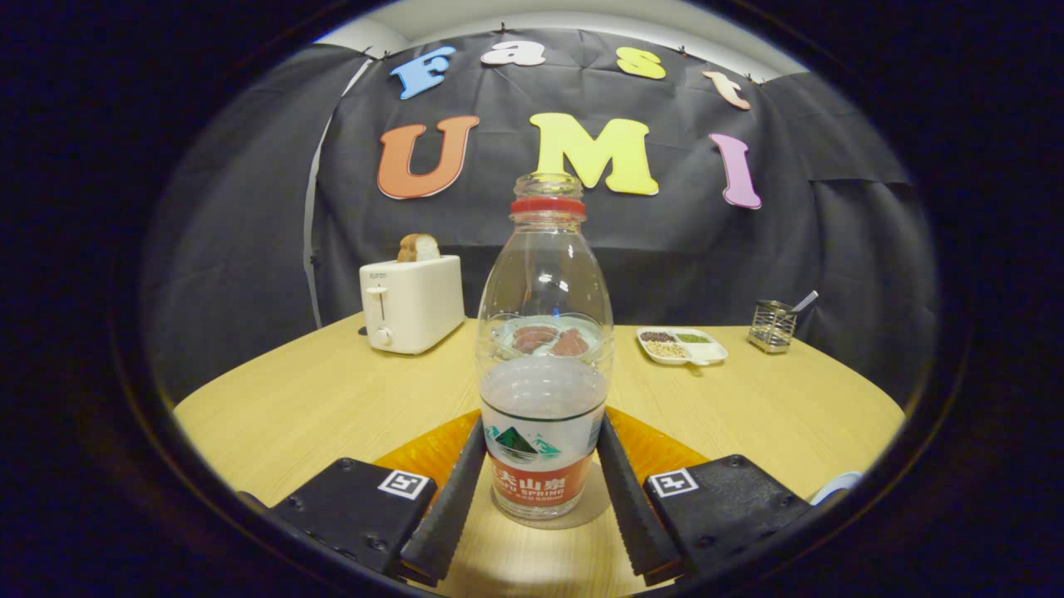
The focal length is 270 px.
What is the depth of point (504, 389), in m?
0.10
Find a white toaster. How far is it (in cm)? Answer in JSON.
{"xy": [411, 289], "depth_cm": 37.6}
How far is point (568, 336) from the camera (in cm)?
10.0
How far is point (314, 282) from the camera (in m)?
0.65
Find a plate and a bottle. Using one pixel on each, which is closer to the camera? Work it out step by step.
Plate: pixel (707, 354), depth ≈ 38.8 cm
Bottle: pixel (544, 321), depth ≈ 9.9 cm
Compare the depths: 9.9 < 38.8
Answer: bottle
